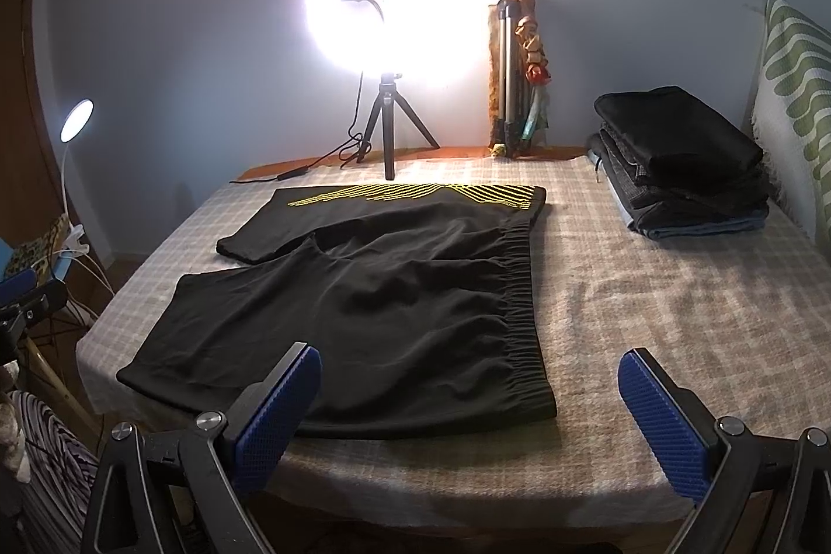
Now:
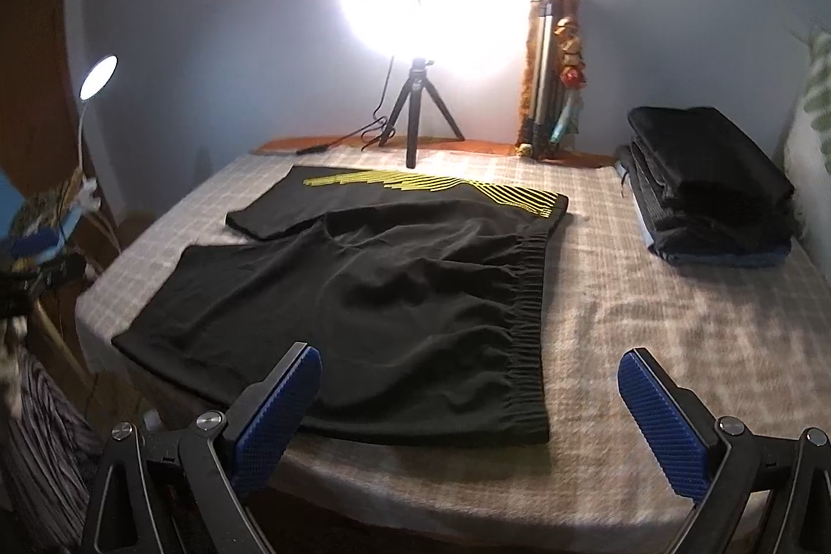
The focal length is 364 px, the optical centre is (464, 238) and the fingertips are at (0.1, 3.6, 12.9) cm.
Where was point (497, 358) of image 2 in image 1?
[495, 344]
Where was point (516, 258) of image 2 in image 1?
[502, 250]
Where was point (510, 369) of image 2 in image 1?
[509, 353]
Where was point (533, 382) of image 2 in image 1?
[533, 361]
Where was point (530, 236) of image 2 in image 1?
[513, 227]
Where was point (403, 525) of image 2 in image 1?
[424, 520]
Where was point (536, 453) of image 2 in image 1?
[545, 428]
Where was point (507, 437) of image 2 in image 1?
[514, 416]
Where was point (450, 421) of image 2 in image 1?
[456, 409]
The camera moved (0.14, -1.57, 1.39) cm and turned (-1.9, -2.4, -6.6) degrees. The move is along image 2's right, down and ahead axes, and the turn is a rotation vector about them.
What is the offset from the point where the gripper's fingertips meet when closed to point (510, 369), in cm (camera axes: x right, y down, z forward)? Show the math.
In image 1: (509, 353)
Lens distortion: too large to triangulate
Depth ≈ 28.1 cm
Right of the camera ≈ 3.7 cm
Down from the camera ≈ 10.7 cm
From the fingertips = (right, down, depth) - fingertips = (3.7, 10.7, 28.1) - (0.1, 3.6, 12.9) = (3.6, 7.1, 15.2) cm
Between the fingers? no
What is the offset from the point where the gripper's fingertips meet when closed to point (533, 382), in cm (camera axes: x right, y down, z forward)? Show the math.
In image 1: (533, 361)
Lens distortion: too large to triangulate
Depth ≈ 26.9 cm
Right of the camera ≈ 5.5 cm
Down from the camera ≈ 11.4 cm
From the fingertips = (right, down, depth) - fingertips = (5.5, 11.4, 26.9) - (0.1, 3.6, 12.9) = (5.4, 7.8, 14.0) cm
Between the fingers? no
